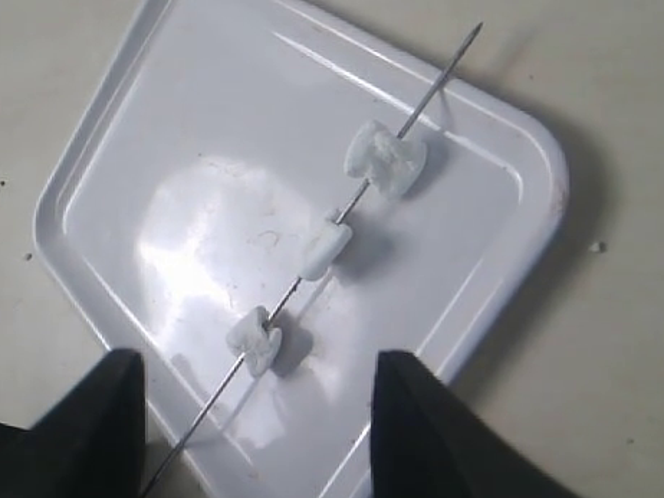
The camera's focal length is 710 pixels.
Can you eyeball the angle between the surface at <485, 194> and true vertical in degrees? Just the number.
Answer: 87
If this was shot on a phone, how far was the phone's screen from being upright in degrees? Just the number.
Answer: 56
